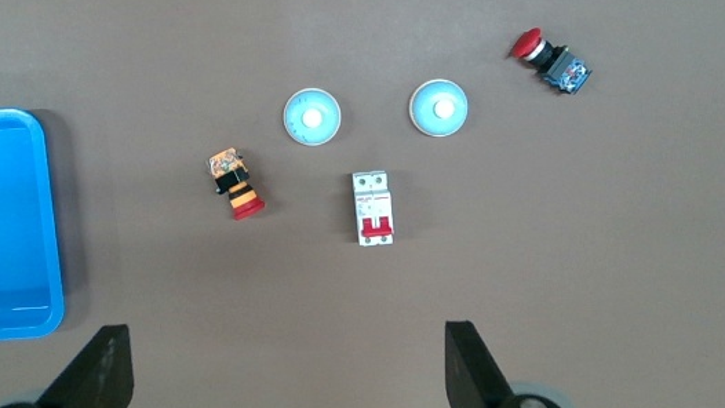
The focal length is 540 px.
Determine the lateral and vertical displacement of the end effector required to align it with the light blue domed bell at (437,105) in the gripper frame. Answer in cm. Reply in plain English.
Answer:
In the tool frame, pointing the fingers straight at the light blue domed bell at (437,105) calls for a shift of 13.7 centimeters right and 4.8 centimeters up.
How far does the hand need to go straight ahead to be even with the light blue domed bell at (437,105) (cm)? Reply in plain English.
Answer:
Counting only the direction the gripper points, the light blue domed bell at (437,105) is ahead of the jaw tips by 41.1 centimeters.
